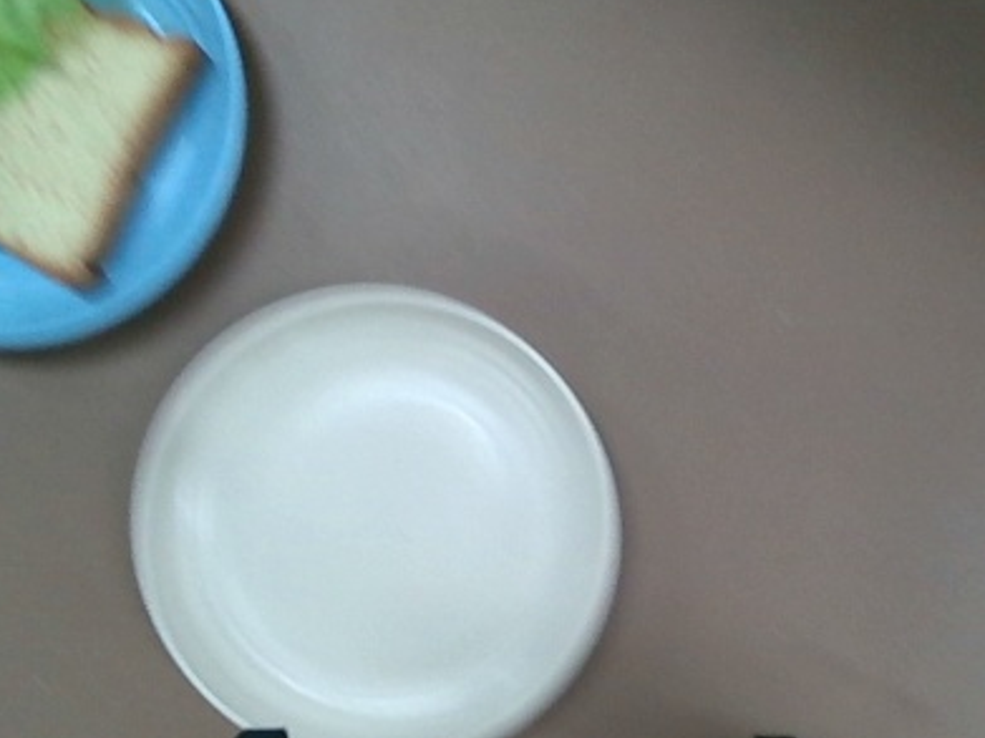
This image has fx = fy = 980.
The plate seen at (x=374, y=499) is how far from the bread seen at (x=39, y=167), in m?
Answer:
About 0.196 m.
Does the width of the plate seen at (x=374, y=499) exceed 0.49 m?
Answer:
no
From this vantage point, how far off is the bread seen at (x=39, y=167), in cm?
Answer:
About 40.2 cm.
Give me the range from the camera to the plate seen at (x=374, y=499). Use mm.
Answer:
Roughly 425 mm from the viewpoint.
